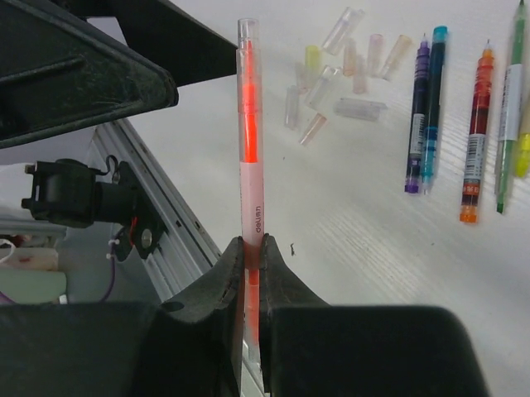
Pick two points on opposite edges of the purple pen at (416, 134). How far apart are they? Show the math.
Real size ~ 12.1 cm
Endpoints: (411, 193), (425, 36)
Size in the image = sqrt((425 - 411)**2 + (193 - 36)**2) = 158 px
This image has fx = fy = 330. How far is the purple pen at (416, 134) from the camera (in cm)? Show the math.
Distance = focal length * real size / size in the image = 330 * 12.1 / 158 = 25.3 cm
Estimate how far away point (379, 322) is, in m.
0.032
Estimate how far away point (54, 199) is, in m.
0.416
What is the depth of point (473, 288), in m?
0.204
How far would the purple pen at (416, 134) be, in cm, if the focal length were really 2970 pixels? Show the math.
Distance = focal length * real size / size in the image = 2970 * 12.1 / 158 = 227.4 cm
